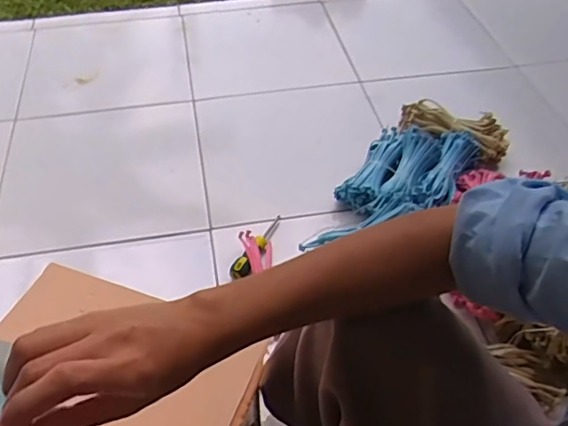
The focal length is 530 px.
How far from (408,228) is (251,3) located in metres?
1.199

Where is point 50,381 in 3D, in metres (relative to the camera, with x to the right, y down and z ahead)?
(-0.107, 0.077, 0.240)

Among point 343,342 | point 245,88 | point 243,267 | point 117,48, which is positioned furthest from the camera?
point 245,88

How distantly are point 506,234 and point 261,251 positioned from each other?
0.597 metres

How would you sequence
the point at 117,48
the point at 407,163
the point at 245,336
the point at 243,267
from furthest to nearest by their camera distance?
the point at 117,48 > the point at 407,163 > the point at 243,267 > the point at 245,336

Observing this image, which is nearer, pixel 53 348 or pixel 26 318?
pixel 53 348

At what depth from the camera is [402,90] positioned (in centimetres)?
123.8

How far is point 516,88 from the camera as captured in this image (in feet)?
4.215

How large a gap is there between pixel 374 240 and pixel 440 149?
701mm

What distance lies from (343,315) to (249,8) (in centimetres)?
122.4

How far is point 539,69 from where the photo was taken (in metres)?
1.247

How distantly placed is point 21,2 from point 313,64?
112.2 cm

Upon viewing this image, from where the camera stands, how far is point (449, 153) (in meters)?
0.995

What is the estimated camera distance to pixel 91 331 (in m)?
0.286

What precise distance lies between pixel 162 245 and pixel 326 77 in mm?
811

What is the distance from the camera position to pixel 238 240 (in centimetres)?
88.8

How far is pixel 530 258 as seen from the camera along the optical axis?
0.313 meters

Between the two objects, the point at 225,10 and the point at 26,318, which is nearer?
the point at 26,318

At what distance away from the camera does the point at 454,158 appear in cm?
98.0

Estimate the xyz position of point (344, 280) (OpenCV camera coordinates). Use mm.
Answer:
(41, 47, 369)

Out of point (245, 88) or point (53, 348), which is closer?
point (53, 348)

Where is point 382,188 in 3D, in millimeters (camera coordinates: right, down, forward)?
(173, -43, 949)

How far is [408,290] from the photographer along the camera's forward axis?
0.370 m
